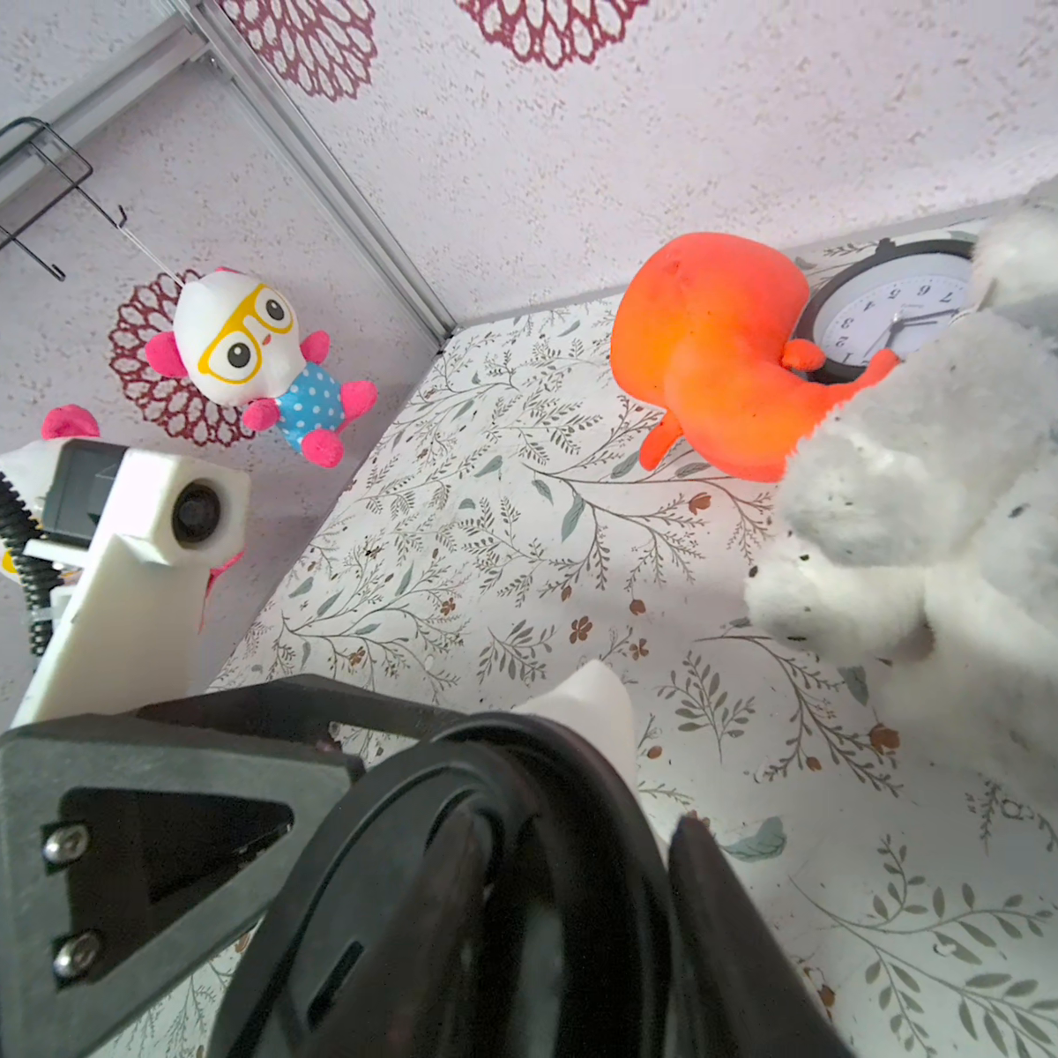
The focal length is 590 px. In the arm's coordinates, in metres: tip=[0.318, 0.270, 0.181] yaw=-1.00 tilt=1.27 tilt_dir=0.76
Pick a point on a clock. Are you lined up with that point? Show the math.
Clock: at (891, 299)
Going straight down, the gripper lands at: (580, 856)
Gap right in the picture ≈ 0.122 m
Gap up in the picture ≈ 0.299 m
Picture right, in the arm's axes = (cos(yaw), sin(yaw)) = (cos(-1.00), sin(-1.00)) = (0.540, -0.841)
Picture up, in the arm's axes = (-sin(yaw), cos(yaw)) = (0.841, 0.540)
Move = gap right × picture right + gap up × picture up = 0.122 × (0.540, -0.841) + 0.299 × (0.841, 0.540) = (0.317, 0.059) m
Target = tip + move = (0.318, 0.270) + (0.317, 0.059) = (0.635, 0.329) m
Length of the move = √(0.317² + 0.059²) = 0.322 m
Lined up (within 0.02 m)? 0.322 ≥ 0.02, so no
